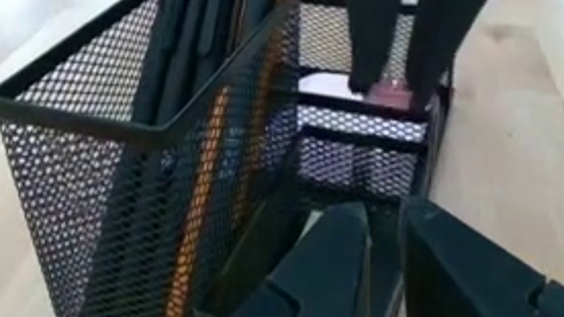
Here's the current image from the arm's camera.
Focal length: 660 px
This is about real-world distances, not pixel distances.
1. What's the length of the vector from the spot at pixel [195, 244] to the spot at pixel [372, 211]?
95 millimetres
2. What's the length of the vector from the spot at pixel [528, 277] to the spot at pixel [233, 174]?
168 millimetres
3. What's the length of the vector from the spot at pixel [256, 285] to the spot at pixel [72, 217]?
81 millimetres
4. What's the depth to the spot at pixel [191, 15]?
239 millimetres
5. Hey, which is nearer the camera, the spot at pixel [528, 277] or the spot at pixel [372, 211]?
the spot at pixel [528, 277]
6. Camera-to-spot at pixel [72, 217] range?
200 millimetres
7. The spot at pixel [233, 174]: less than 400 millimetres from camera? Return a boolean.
true
